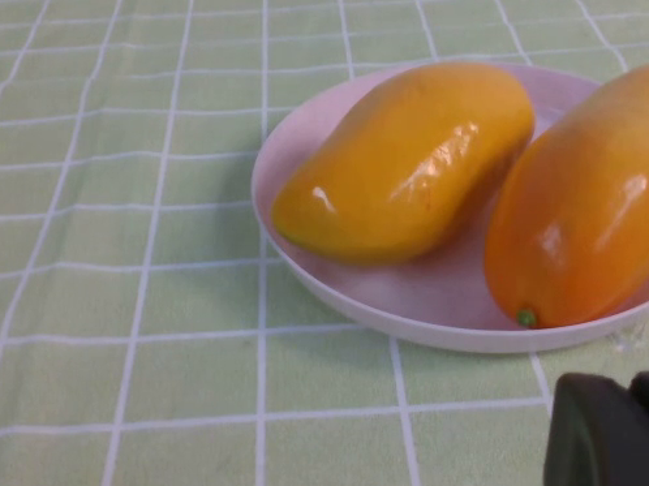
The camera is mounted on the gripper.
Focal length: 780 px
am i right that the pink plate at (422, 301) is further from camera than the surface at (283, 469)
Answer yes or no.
Yes.
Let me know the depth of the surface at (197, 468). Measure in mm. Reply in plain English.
The camera sees the surface at (197, 468) at a depth of 242 millimeters.
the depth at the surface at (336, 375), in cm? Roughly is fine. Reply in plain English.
The estimated depth of the surface at (336, 375) from the camera is 27 centimeters.
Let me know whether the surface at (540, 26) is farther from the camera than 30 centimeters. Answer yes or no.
Yes.
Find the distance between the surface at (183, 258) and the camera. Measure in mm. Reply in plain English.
From the lens, the surface at (183, 258) is about 317 millimeters away.
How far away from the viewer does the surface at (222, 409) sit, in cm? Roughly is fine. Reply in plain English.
The camera is separated from the surface at (222, 409) by 26 centimeters.
